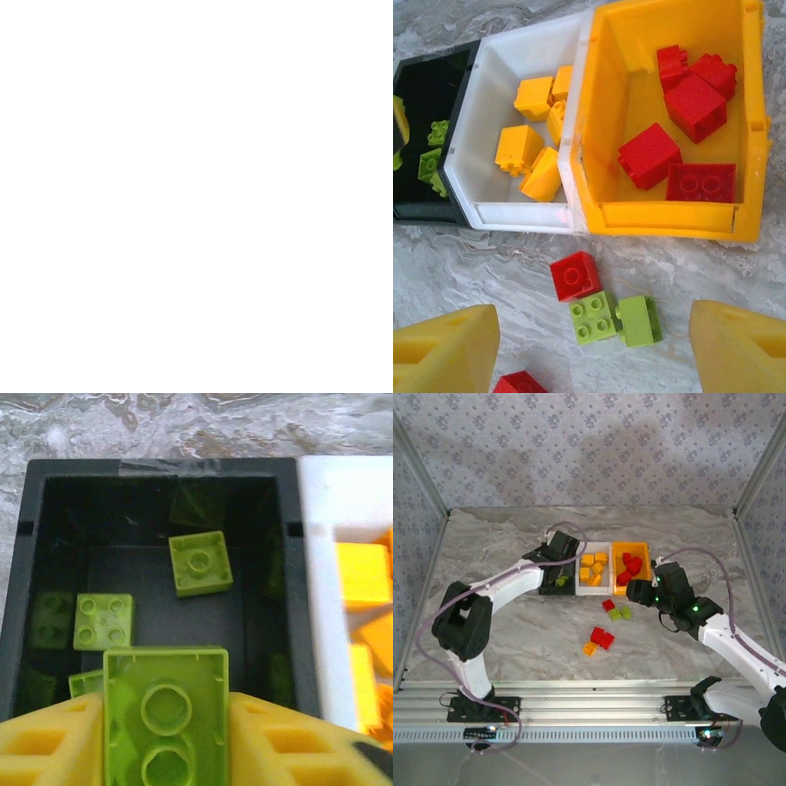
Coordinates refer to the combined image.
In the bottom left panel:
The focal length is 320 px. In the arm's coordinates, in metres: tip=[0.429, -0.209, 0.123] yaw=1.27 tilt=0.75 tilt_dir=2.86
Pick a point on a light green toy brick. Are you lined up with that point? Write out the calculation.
Light green toy brick: pixel (164, 696)
Spot straight below the gripper: (165, 710)
Gap right in the image ≈ 0.000 m
Gap up in the image ≈ 0.004 m
Image right, in the arm's axes = (cos(yaw), sin(yaw)) = (cos(1.27), sin(1.27)) = (0.296, 0.955)
Image up, in the arm's axes = (-sin(yaw), cos(yaw)) = (-0.955, 0.296)
Move = gap right × image right + gap up × image up = 0.000 × (0.296, 0.955) + 0.004 × (-0.955, 0.296) = (-0.004, 0.001) m
Target = tip + move = (0.429, -0.209) + (-0.004, 0.001) = (0.425, -0.208) m
Distance to move = √((-0.004)² + 0.001²) = 0.004 m
Lined up (within 0.02 m)? 0.004 < 0.02, so yes
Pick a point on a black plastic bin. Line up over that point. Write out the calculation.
Black plastic bin: pixel (34, 597)
Spot straight below the gripper: (165, 710)
Gap right in the image ≈ -0.054 m
Gap up in the image ≈ 0.043 m
Image right, in the arm's axes = (cos(yaw), sin(yaw)) = (cos(1.27), sin(1.27)) = (0.296, 0.955)
Image up, in the arm's axes = (-sin(yaw), cos(yaw)) = (-0.955, 0.296)
Move = gap right × image right + gap up × image up = -0.054 × (0.296, 0.955) + 0.043 × (-0.955, 0.296) = (-0.057, -0.039) m
Target = tip + move = (0.429, -0.209) + (-0.057, -0.039) = (0.372, -0.248) m
Distance to move = √((-0.057)² + (-0.039)²) = 0.069 m
Lined up already (within 0.02 m)? 0.069 ≥ 0.02, so no
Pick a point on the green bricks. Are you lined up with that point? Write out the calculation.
Green bricks: pixel (198, 562)
Spot straight below the gripper: (165, 710)
Gap right in the image ≈ 0.018 m
Gap up in the image ≈ 0.077 m
Image right, in the arm's axes = (cos(yaw), sin(yaw)) = (cos(1.27), sin(1.27)) = (0.296, 0.955)
Image up, in the arm's axes = (-sin(yaw), cos(yaw)) = (-0.955, 0.296)
Move = gap right × image right + gap up × image up = 0.018 × (0.296, 0.955) + 0.077 × (-0.955, 0.296) = (-0.068, 0.040) m
Target = tip + move = (0.429, -0.209) + (-0.068, 0.040) = (0.361, -0.169) m
Distance to move = √((-0.068)² + 0.040²) = 0.079 m
Lined up (within 0.02 m)? 0.079 ≥ 0.02, so no
